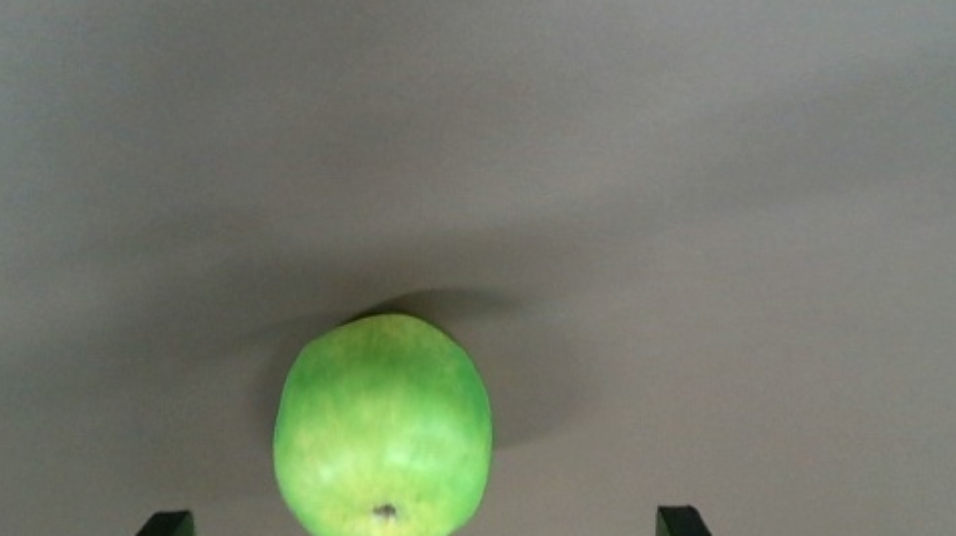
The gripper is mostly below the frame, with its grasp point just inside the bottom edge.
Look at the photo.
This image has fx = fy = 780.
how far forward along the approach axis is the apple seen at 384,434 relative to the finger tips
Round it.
Approx. 9 centimeters.

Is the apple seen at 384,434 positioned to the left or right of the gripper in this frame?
It's left for the apple seen at 384,434.

